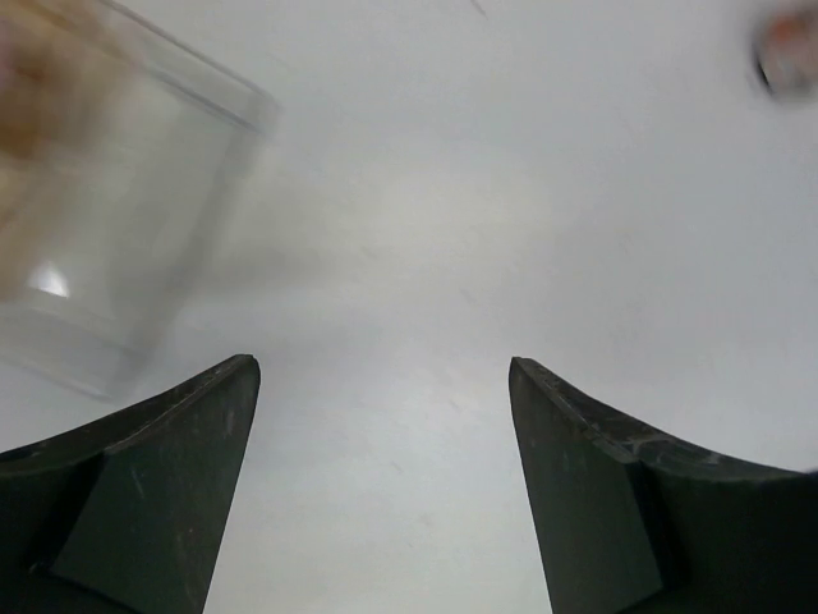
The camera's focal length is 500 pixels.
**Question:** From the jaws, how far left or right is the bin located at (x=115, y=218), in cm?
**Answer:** 15.0 centimeters left to line up with the bin located at (x=115, y=218).

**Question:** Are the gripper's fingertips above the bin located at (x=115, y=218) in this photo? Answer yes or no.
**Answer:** No.

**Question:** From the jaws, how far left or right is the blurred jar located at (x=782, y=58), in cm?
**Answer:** 25.4 centimeters right to line up with the blurred jar located at (x=782, y=58).

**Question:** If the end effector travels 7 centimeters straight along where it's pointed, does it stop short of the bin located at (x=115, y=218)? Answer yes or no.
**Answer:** yes

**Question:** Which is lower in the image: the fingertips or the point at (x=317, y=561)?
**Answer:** The point at (x=317, y=561) is lower in the image.

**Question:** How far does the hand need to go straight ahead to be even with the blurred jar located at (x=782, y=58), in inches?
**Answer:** About 10.0 inches along the axis.

